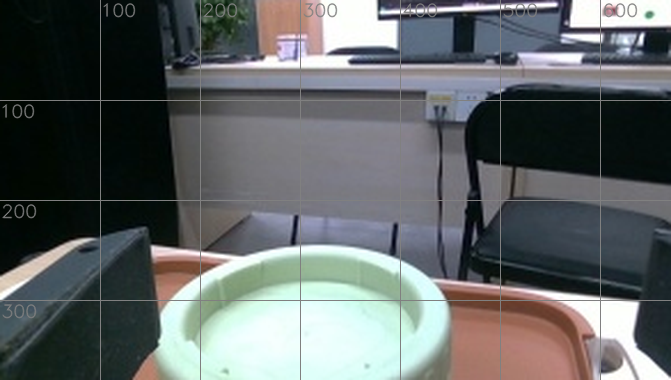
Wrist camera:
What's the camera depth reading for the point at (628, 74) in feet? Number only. 4.1
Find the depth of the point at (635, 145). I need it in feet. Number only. 2.7
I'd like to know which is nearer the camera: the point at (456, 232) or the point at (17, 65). point at (17, 65)
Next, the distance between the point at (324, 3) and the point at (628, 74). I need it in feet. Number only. 12.2
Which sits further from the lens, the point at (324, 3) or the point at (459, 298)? point at (324, 3)
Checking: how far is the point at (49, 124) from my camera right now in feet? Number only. 4.8
